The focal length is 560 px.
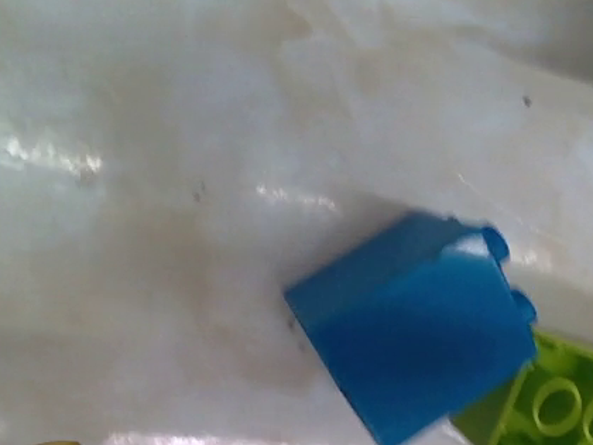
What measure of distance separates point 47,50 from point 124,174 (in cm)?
2.7

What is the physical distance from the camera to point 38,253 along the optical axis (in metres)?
0.12

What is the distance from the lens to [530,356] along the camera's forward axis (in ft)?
0.35

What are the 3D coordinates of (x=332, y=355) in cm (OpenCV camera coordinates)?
(0.7, 2.5, 10.1)

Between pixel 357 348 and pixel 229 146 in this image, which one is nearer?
pixel 357 348

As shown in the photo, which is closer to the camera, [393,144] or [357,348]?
[357,348]

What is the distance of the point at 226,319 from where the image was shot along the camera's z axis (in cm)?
12.8

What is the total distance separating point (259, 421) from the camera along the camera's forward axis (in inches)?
5.20

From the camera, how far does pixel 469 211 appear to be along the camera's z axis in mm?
137

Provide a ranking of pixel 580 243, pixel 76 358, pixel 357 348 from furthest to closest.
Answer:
pixel 580 243, pixel 76 358, pixel 357 348

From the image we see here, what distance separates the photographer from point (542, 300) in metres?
0.14

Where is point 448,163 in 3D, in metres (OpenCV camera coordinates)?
(0.037, -0.014, 0.134)

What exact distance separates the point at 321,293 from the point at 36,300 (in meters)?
0.06

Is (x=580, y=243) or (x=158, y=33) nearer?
(x=158, y=33)

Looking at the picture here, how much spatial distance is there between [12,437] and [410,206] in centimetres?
10.3

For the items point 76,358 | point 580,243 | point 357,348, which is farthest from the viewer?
point 580,243

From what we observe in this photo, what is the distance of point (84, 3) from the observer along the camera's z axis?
0.378 feet

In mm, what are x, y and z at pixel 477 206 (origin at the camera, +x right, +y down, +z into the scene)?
(45, -4, 137)

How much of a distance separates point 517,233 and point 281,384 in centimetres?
7.1

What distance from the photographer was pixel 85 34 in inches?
4.56

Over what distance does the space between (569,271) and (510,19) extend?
0.07 m

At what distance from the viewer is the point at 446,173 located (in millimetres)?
134
